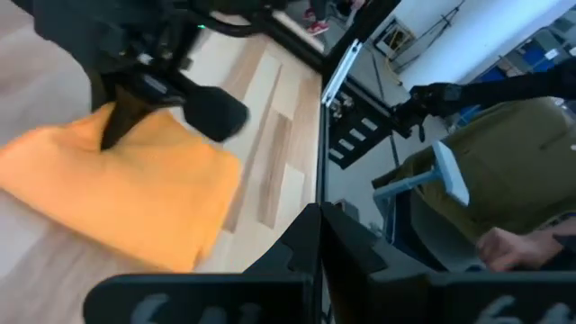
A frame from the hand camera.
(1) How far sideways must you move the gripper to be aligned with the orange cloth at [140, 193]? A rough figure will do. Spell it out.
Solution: left: fourteen centimetres
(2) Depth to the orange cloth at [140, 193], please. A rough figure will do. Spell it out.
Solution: twenty-five centimetres
